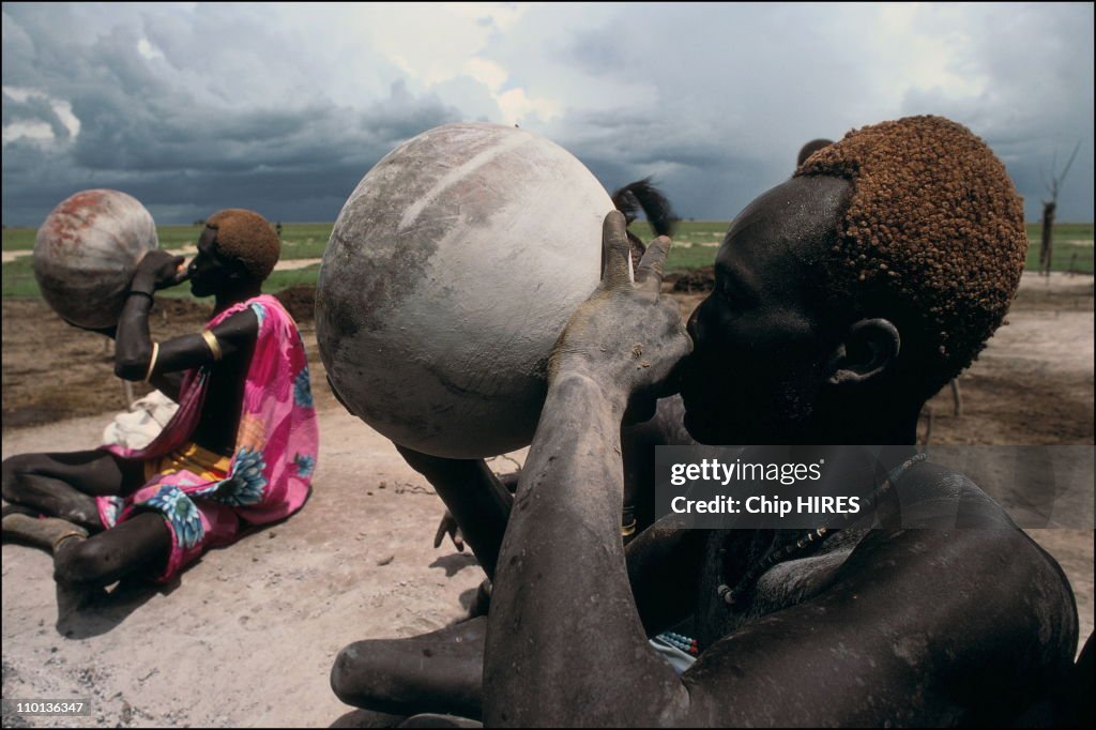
the patterned fabric or the large white gourd at (457, 285) in front = The large white gourd
estimated depth of the beaded necklace = 89.9 cm
the spot at (257, 330) vs the seated person at (771, 374) farther = The spot at (257, 330)
range to the spot at (167, 506) = 202.0 cm
sensor-to-spot at (903, 234) distance = 78.7 cm
